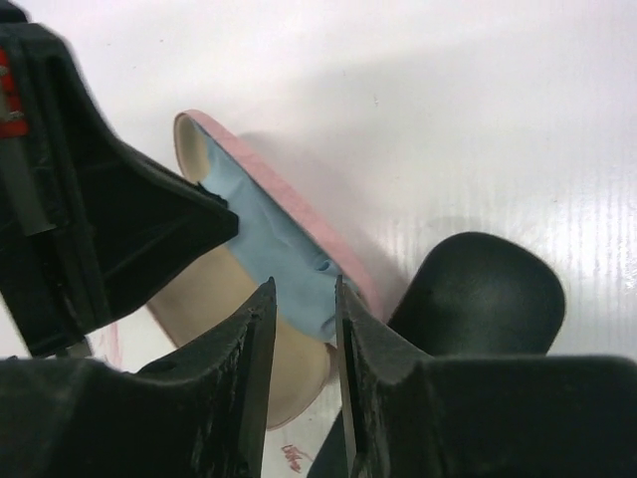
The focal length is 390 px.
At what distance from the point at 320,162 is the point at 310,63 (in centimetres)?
6.2

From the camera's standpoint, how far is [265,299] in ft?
0.417

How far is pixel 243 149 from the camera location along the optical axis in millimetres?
194

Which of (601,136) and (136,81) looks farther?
(136,81)

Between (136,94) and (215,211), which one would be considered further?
(136,94)

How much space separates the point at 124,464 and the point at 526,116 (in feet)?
0.679

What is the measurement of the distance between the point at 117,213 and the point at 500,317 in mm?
150

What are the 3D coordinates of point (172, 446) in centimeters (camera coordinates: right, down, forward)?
(-2.1, 2.9, 5.5)

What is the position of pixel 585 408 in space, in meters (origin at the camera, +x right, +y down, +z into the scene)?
(0.021, 0.013, 0.031)

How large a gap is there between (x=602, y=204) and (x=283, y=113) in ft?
0.571

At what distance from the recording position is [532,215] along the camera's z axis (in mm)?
183

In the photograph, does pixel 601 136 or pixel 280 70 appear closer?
pixel 601 136

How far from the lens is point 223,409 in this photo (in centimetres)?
7.1

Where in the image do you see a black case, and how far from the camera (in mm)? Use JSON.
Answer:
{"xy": [478, 293], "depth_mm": 157}

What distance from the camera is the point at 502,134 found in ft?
0.627

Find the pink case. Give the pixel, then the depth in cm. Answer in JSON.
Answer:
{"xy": [274, 179], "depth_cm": 18.7}

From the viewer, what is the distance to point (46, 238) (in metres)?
0.118

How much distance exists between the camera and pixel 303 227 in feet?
0.573

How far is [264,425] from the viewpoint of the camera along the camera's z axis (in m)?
0.117
